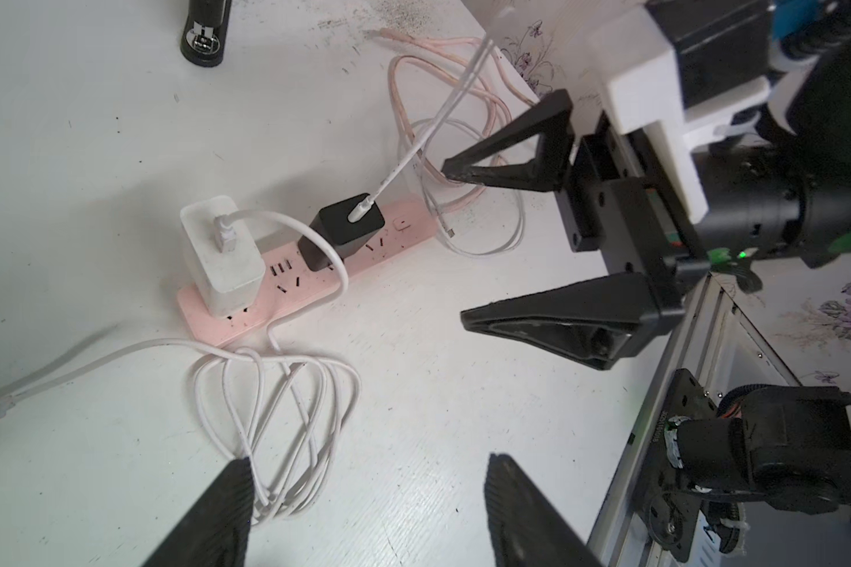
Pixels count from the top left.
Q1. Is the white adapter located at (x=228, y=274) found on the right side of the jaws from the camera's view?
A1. Nope

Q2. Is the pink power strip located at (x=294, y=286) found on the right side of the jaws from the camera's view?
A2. Nope

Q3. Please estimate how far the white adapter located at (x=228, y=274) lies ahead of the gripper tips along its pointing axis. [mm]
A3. Roughly 128 millimetres

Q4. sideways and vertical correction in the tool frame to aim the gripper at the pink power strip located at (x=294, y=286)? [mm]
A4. 59 millimetres to the left, 62 millimetres down

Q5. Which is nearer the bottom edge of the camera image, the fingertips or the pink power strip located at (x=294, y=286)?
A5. The fingertips

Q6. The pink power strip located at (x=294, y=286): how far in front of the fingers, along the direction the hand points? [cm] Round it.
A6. Roughly 19 centimetres

